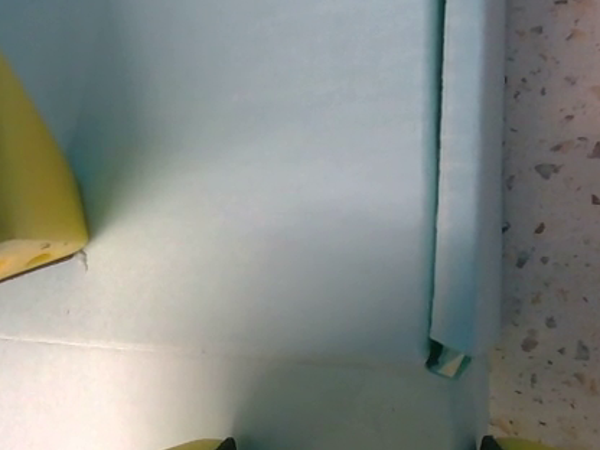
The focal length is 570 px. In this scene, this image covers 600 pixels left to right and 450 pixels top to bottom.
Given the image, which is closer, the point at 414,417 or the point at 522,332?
the point at 414,417

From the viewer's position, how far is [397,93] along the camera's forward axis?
0.279 ft

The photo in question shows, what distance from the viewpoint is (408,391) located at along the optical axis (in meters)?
0.09

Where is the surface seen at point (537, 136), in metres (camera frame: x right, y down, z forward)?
(0.048, -0.018, 0.111)

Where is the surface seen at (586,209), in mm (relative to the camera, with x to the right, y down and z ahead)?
(55, -3, 105)

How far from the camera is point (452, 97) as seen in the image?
0.268 ft

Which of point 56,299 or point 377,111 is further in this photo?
point 56,299

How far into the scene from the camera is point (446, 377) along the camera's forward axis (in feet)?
0.28

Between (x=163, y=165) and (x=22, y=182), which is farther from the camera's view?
(x=163, y=165)

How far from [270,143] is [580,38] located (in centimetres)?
6.7

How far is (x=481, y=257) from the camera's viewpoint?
0.08 metres

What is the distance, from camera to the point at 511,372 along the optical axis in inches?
4.24

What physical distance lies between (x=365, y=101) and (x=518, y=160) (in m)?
0.04

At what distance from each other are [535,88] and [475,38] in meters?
0.04

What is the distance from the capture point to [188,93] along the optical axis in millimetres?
100

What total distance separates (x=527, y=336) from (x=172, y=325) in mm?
67

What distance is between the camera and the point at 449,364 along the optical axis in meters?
0.08

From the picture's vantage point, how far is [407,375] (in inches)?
3.40

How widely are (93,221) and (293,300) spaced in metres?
0.04

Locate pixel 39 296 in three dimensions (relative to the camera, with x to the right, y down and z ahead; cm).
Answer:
(-4.8, 1.3, 10.9)

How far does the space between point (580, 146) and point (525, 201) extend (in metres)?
0.01
